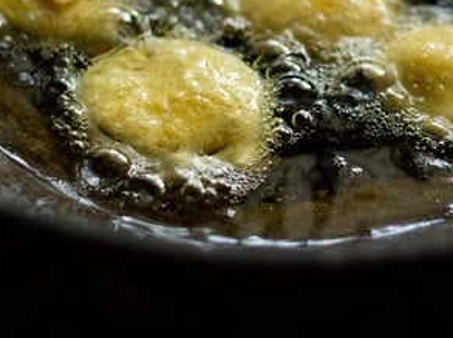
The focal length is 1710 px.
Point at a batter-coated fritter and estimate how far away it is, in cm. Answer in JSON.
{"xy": [180, 101], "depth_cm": 47.2}
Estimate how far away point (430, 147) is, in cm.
47.0
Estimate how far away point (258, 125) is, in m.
0.473
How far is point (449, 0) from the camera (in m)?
0.509
